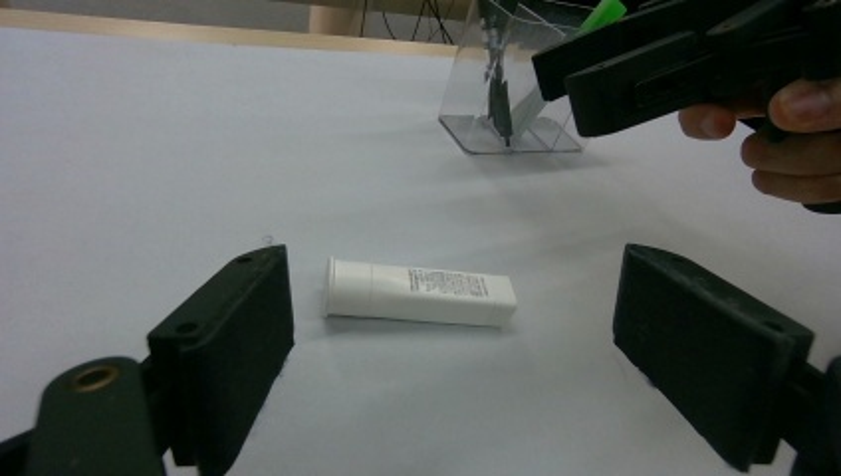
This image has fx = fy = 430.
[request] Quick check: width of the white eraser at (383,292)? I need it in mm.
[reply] The physical width of the white eraser at (383,292) comes out to 23 mm.
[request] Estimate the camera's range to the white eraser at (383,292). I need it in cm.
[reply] From the lens, the white eraser at (383,292) is about 18.5 cm away.
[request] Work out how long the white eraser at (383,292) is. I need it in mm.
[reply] In real life, the white eraser at (383,292) is about 86 mm long.
